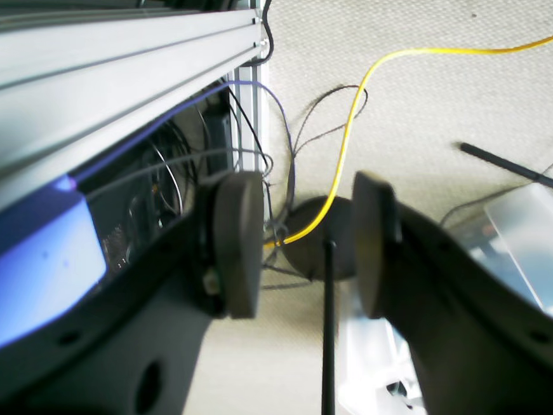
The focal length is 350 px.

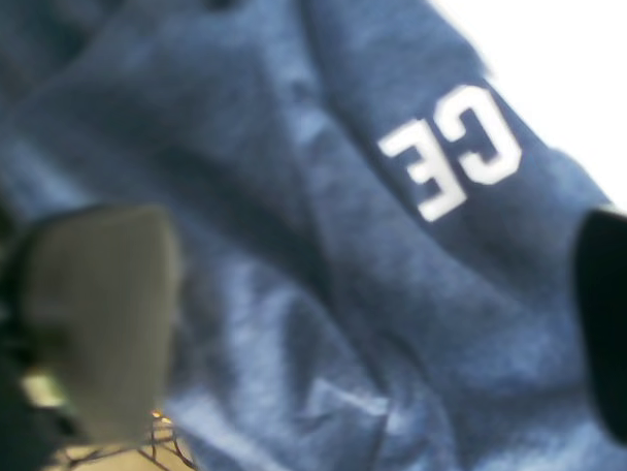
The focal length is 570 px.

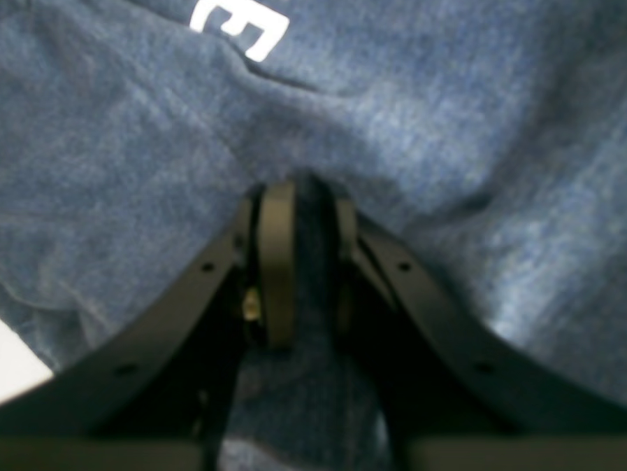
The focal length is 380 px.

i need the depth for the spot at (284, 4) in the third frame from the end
58cm
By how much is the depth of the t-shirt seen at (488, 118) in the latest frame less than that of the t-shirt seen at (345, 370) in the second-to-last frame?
12cm
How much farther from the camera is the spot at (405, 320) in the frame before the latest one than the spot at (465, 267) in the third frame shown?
12cm
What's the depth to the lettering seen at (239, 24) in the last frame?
12cm
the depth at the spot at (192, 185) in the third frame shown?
13cm
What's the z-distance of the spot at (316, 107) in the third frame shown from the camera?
11cm
